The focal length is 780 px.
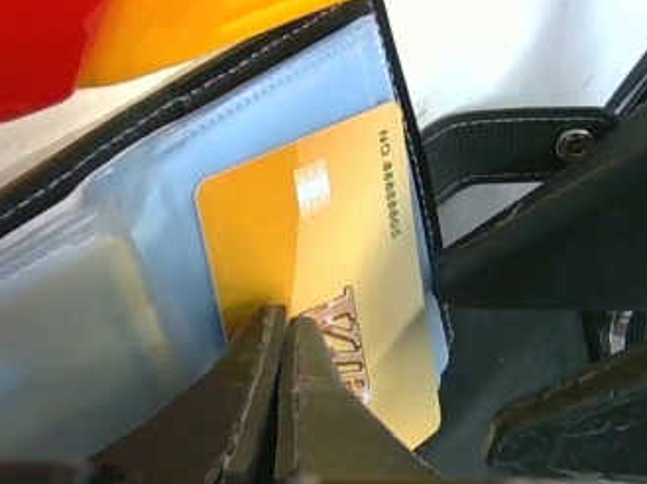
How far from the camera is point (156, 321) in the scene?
134mm

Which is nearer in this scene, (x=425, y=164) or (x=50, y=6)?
(x=50, y=6)

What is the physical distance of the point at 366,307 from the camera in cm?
17.1

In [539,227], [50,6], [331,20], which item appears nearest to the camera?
[50,6]

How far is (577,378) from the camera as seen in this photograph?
143 mm

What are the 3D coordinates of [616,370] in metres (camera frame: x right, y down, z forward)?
(0.052, 0.023, 0.139)

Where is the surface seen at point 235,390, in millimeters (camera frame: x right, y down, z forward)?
(-12, 19, 101)

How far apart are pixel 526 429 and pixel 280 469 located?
0.255 feet

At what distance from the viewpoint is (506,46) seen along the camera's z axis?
0.218m

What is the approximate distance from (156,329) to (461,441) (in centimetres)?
13.0

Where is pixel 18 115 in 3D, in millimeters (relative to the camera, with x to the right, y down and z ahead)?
(-32, -13, 81)

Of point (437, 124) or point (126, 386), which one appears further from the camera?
point (437, 124)

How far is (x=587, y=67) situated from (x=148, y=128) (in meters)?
0.180

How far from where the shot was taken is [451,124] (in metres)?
0.199

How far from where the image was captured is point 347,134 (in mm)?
159

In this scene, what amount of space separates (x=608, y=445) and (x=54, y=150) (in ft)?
0.363

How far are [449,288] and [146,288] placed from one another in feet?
0.273

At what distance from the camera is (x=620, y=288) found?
194 mm

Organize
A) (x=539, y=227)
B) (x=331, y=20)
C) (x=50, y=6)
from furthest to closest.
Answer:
(x=539, y=227) → (x=331, y=20) → (x=50, y=6)

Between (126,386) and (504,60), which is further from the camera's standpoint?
(504,60)

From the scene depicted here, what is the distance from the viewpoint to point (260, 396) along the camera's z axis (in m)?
0.100

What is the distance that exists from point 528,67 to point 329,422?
6.61 inches

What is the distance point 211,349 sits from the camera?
0.144 meters
